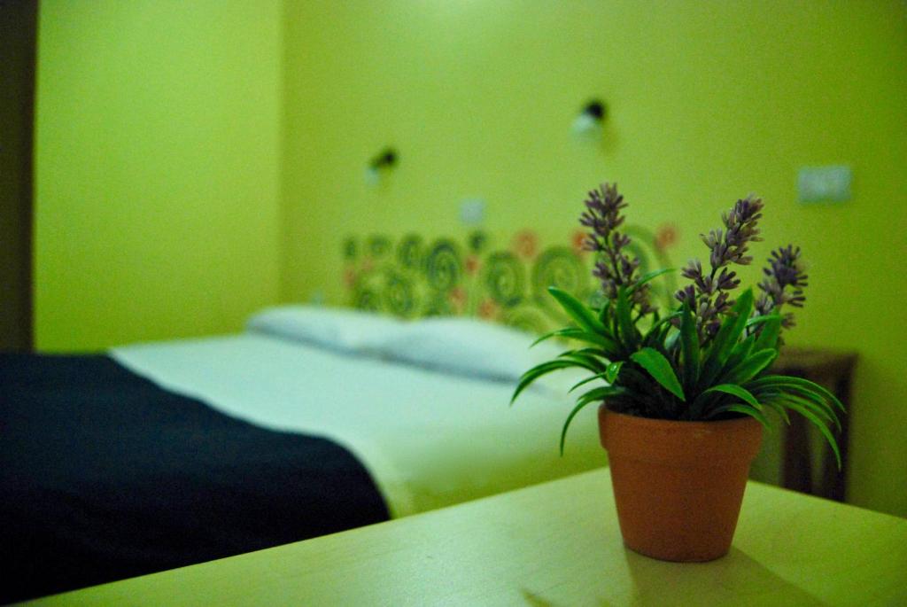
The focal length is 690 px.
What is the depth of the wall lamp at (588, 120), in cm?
217.6
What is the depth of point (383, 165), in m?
3.283
